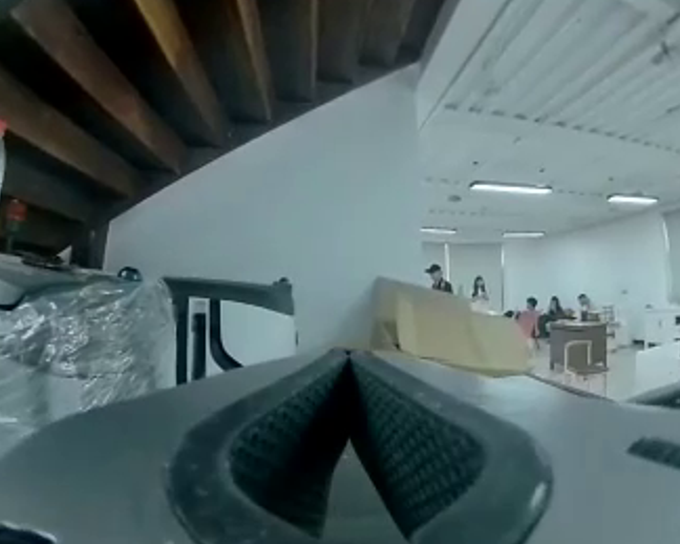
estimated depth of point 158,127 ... 1.144 metres
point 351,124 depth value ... 1.606 metres
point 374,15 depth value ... 1.158 metres
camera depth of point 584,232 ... 4.839 metres
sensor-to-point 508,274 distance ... 4.852 metres
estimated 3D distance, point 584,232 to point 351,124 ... 5.383 metres
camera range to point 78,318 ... 0.335 metres
